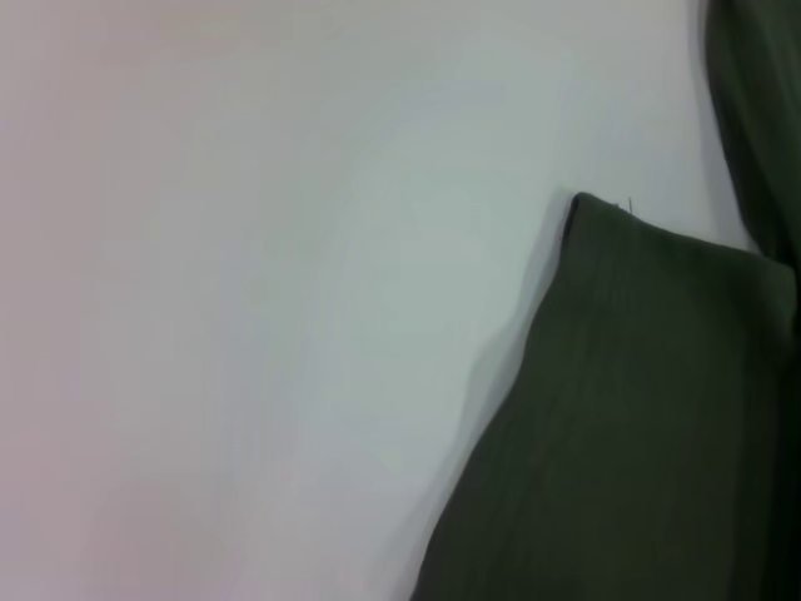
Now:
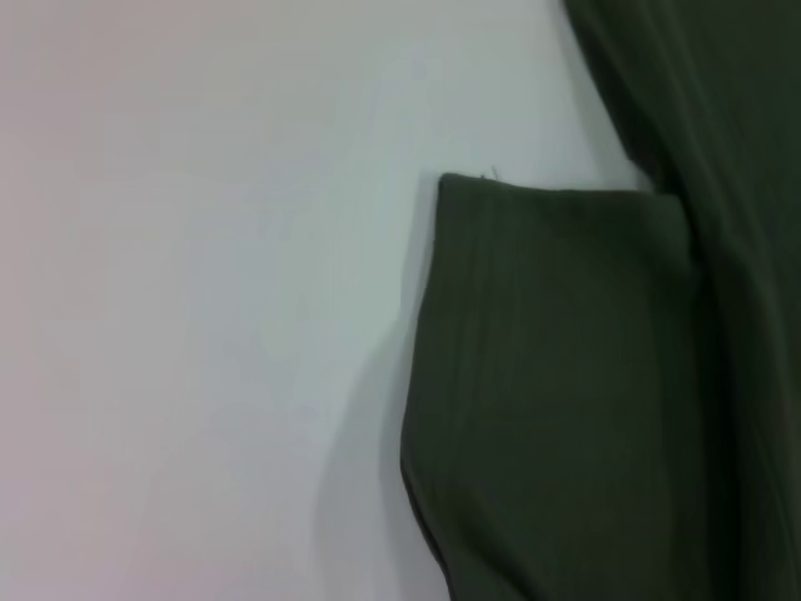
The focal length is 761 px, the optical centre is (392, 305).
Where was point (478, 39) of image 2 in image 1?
[626, 76]
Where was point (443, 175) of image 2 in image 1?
[578, 194]
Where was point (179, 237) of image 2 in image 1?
[323, 191]
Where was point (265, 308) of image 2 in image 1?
[391, 279]
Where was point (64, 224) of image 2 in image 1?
[220, 153]
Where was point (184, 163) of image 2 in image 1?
[339, 123]
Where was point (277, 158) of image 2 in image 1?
[424, 140]
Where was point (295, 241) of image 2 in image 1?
[429, 222]
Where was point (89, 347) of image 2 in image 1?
[224, 274]
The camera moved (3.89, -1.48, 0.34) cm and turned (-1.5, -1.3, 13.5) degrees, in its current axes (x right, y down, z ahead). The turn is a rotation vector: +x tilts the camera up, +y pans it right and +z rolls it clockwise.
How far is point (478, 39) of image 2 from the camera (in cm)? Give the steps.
In image 1: (626, 76)
Lens distortion: small
Without the rotation = (626, 76) rotated by (1.5, 1.3, -13.5) degrees = (584, 1)
Parallax in x = 584 - 478 = 106 px
Pixels from centre = 584 - 392 = 192 px
Depth = (focal length × move right - pixels from centre × move ahead) / parallax = (761 × 3.89 - 192 × 0.34) / 106 = (2960.29 - 65.28) / 106 = 2895.01 / 106 = 27.3 cm
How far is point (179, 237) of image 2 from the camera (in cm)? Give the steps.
In image 1: (323, 191)
Lens distortion: small
Without the rotation = (323, 191) rotated by (1.5, 1.3, -13.5) degrees = (313, 188)
Parallax in x = 313 - 179 = 134 px
Pixels from centre = 313 - 392 = -79 px
Depth = (focal length × move right - pixels from centre × move ahead) / parallax = (761 × 3.89 - (-79) × 0.34) / 134 = (2960.29 - (-26.86)) / 134 = 2987.15 / 134 = 22.3 cm
